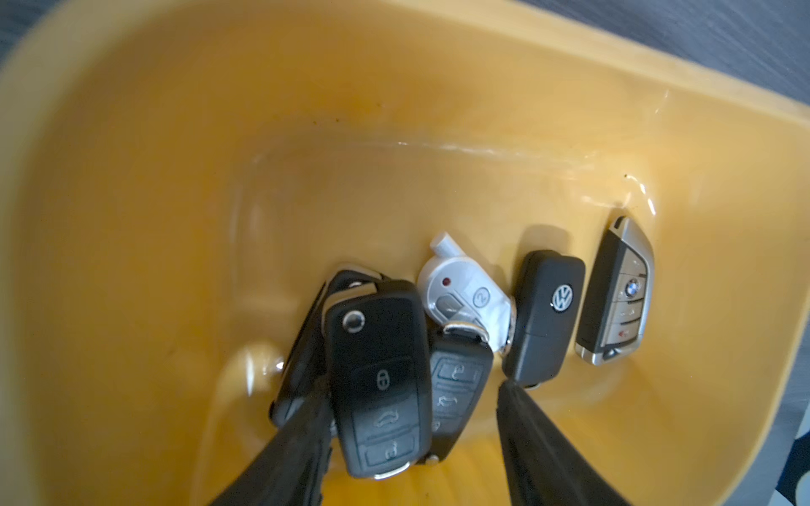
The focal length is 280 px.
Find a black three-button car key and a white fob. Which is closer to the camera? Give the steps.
Black three-button car key: pixel (381, 376), depth ~ 8.9 cm
White fob: pixel (460, 293), depth ~ 11.4 cm
Comparison: 8.9 < 11.4
Closer: black three-button car key
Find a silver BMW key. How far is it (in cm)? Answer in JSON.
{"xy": [618, 297], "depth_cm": 14.9}
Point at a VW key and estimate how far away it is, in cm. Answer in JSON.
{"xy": [547, 315], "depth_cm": 12.9}
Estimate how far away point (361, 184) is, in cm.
10.5
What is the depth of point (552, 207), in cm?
13.9
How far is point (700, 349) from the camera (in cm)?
13.9
